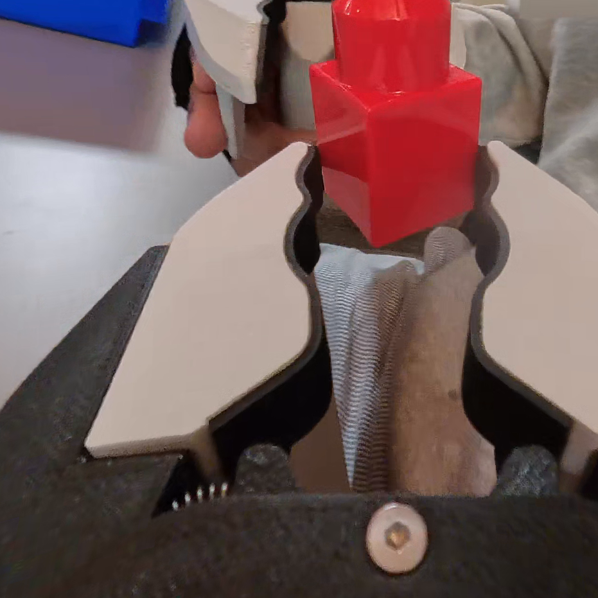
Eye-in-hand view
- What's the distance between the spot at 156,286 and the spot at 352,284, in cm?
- Estimated: 28.6 cm.
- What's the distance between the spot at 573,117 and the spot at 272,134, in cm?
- Estimated: 18.7 cm.
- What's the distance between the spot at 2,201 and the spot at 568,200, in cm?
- Estimated: 24.4 cm.
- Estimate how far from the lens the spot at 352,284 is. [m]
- The depth is 0.371 m.
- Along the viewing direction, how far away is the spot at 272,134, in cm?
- 22.0 cm from the camera.
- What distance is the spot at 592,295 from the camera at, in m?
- Its depth is about 0.076 m.
